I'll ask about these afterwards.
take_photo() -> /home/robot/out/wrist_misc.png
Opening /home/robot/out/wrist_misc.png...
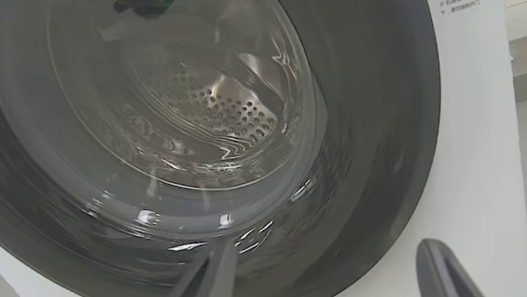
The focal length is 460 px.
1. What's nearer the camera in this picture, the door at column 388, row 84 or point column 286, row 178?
The door at column 388, row 84.
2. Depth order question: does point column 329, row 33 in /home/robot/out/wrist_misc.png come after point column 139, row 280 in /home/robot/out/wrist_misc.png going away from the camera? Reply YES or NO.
NO.
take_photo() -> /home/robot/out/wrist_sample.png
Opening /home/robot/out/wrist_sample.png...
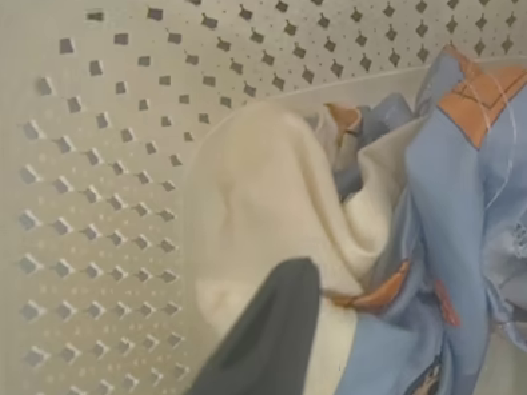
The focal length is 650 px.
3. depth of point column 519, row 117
Approx. 16.8 cm.
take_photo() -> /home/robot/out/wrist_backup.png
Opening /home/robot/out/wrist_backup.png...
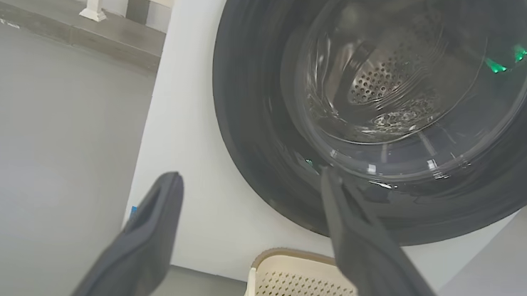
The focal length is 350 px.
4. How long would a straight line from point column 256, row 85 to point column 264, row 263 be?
Approx. 30.0 cm.
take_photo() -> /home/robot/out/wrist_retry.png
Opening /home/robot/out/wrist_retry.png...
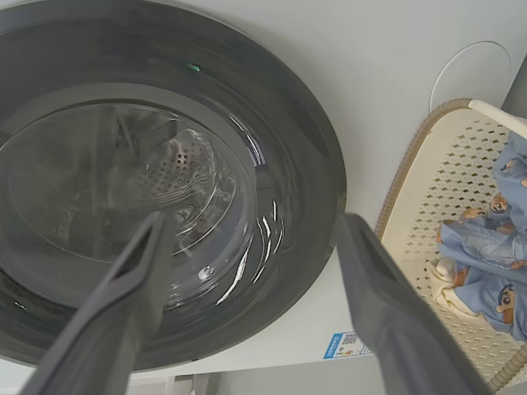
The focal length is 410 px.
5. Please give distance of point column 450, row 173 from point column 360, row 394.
Approx. 55.2 cm.
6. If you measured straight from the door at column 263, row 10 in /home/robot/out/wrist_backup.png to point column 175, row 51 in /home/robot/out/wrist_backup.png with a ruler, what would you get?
Approx. 11.6 cm.
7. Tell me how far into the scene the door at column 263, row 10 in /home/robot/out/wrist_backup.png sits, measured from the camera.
Approx. 37.3 cm.
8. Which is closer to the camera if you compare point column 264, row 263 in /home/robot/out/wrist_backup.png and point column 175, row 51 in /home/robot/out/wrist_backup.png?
Point column 175, row 51 in /home/robot/out/wrist_backup.png.
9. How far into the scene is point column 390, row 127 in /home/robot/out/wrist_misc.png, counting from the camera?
Approx. 34.9 cm.
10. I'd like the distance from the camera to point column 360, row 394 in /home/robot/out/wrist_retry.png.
Approx. 85.8 cm.
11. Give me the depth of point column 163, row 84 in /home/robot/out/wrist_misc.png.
Approx. 46.8 cm.
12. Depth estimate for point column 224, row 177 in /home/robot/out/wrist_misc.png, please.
Approx. 50.2 cm.
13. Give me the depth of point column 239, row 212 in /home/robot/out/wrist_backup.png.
Approx. 54.9 cm.
